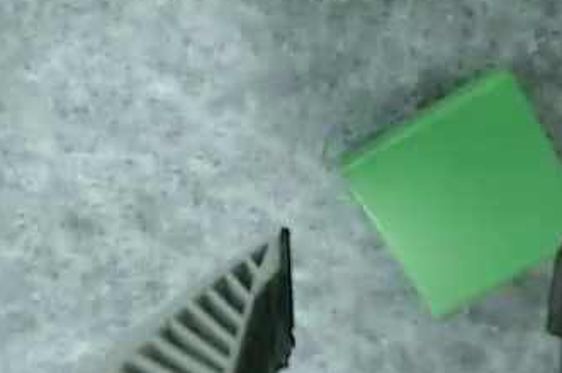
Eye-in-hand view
Is the green square narrow enough relative to a 0.71 inches gripper opening? Answer yes or no.
Answer:
no
Holding the camera still, in which sideways direction must the green square be moved to be centred in the image?
Answer:
left
